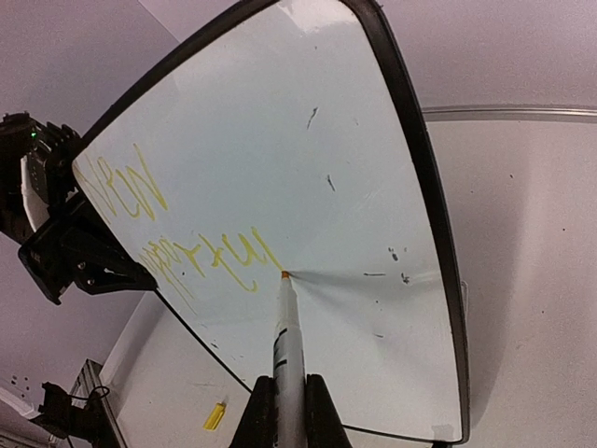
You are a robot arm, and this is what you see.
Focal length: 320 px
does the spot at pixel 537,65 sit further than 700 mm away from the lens no
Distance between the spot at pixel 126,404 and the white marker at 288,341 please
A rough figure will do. 579 mm
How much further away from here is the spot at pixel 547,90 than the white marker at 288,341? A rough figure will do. 201 mm
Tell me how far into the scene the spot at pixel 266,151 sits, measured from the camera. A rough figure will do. 101 mm
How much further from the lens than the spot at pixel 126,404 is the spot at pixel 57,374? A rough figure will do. 80 mm
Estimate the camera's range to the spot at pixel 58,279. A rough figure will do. 208 mm
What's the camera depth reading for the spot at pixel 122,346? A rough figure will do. 612 mm
